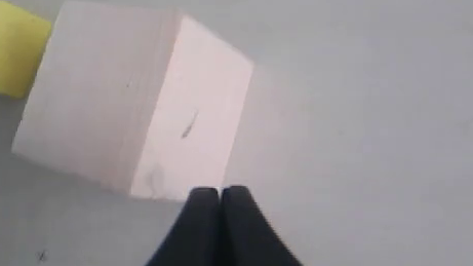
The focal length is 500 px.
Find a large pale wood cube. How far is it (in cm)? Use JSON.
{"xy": [136, 99], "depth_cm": 22.4}
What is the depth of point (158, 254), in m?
0.09
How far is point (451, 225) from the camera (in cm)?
22.3
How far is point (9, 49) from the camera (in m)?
0.36
